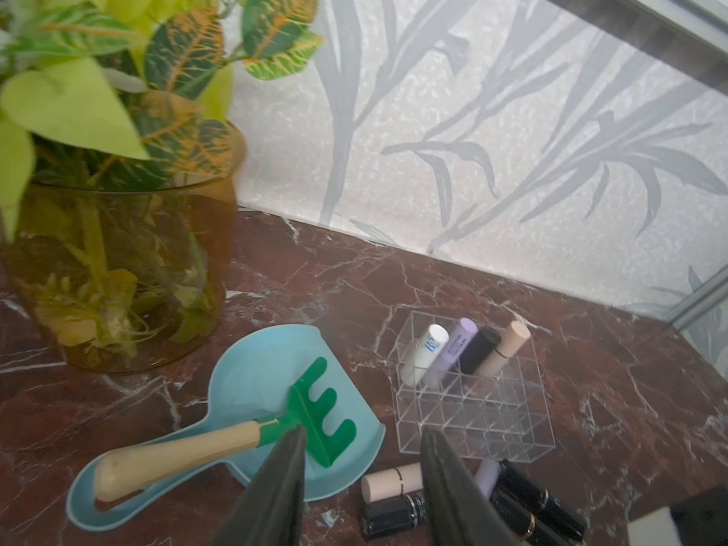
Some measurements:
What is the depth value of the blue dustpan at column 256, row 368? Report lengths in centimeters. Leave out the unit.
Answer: 28.5
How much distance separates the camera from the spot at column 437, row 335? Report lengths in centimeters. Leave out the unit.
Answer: 27.1
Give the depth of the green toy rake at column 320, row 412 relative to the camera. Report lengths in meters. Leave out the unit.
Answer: 0.257
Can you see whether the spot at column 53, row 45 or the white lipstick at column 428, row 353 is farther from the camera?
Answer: white lipstick at column 428, row 353
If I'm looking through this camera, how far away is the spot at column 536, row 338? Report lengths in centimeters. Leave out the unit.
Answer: 46.8
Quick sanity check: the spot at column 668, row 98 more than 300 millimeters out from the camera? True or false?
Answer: True
